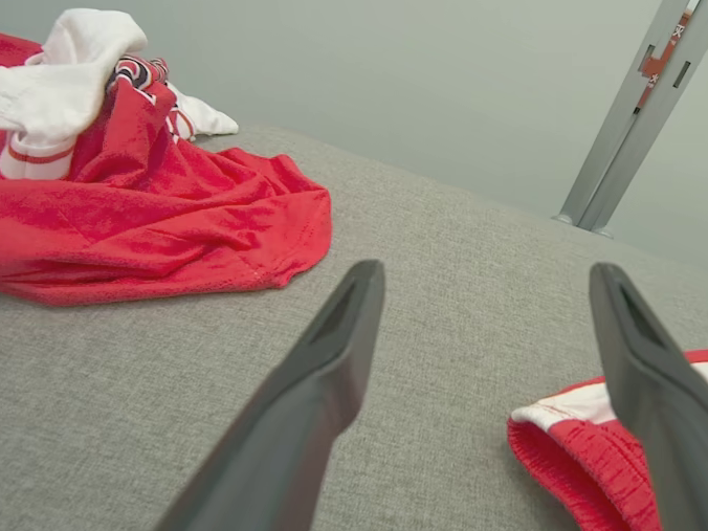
Question: What's the straight distance from the point at (356, 79) over to the point at (514, 150)?
A: 405 mm
B: 238 mm
C: 83 mm
D: 140 mm
Answer: B

Question: Say the depth of the point at (514, 150).
A: 400 mm
B: 1186 mm
C: 689 mm
Answer: C

Question: How far does the point at (216, 310) lie from the point of view of this shot?
A: 120 mm
B: 260 mm
Answer: B

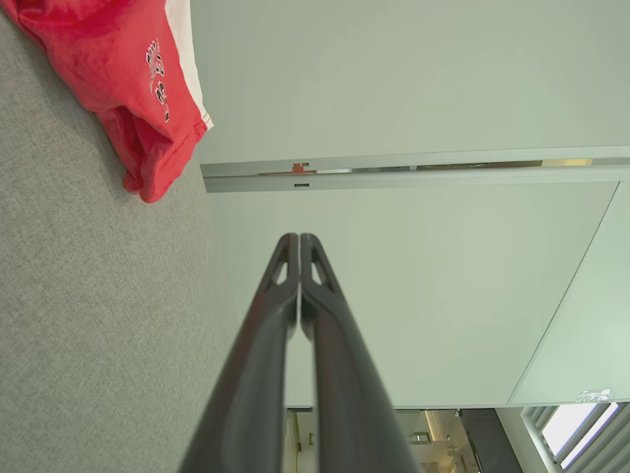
Question: What's the straight distance from the point at (503, 35) over to the point at (301, 159)?
A: 223 mm
B: 449 mm
C: 904 mm
Answer: B

Question: Say the depth of the point at (104, 320).
A: 801 mm
B: 205 mm
C: 405 mm
Answer: B

Question: How far does the point at (183, 349) lie from the point of view of this shot?
A: 99 mm
B: 146 mm
C: 322 mm
D: 217 mm
Answer: C

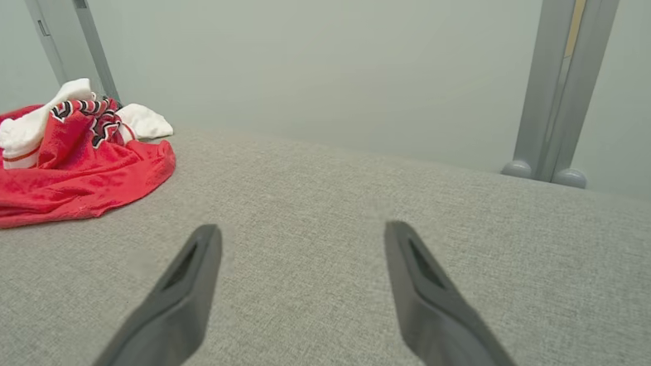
Question: What's the straight distance from the point at (517, 242) over to the point at (90, 173)?
A: 352 mm
B: 182 mm
C: 682 mm
Answer: A

Question: Say the depth of the point at (462, 28).
A: 319 mm
B: 589 mm
Answer: B

Question: How far does the point at (93, 249) lie from the point of view of this shot?
A: 286 mm
B: 605 mm
Answer: A

